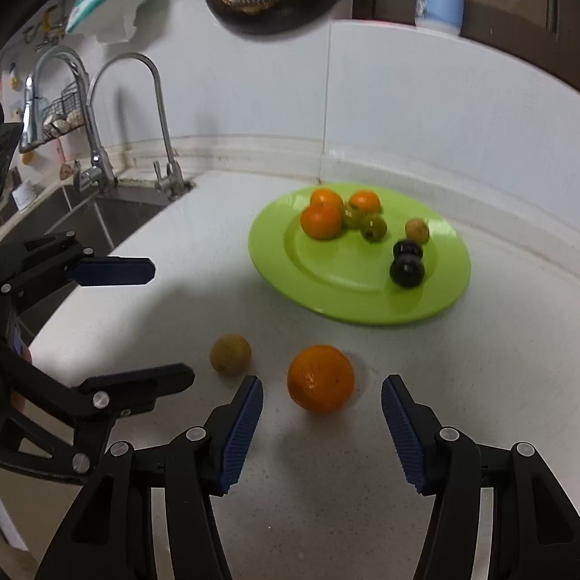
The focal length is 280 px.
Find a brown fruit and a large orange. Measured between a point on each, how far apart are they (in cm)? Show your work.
Brown fruit: at (229, 355), depth: about 16.4 cm
Large orange: at (321, 379), depth: about 14.5 cm
Difference across the image: about 5.8 cm
Depth difference = 16.4 - 14.5 = 1.9 cm
Total distance = sqrt(difference across the image^2 + depth difference^2) = sqrt(5.8^2 + 1.9^2) = 6.1 cm
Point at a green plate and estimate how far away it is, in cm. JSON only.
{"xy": [339, 279], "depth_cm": 23.4}
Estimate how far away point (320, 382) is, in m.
0.145
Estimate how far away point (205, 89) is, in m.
0.313
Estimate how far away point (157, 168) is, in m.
0.316
